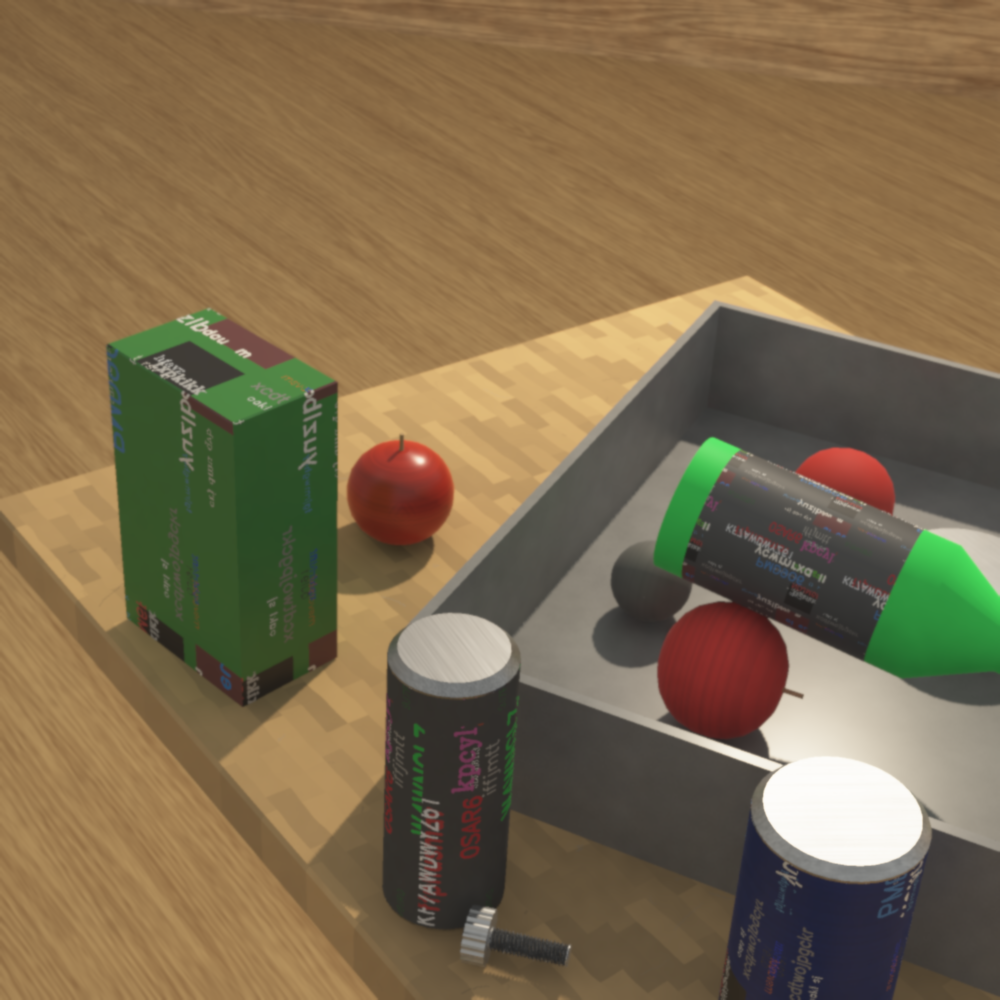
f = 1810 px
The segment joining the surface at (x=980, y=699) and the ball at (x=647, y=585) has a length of 17.7 cm.
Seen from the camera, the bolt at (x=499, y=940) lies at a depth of 74.5 cm.
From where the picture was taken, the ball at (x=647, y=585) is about 93.0 cm away.
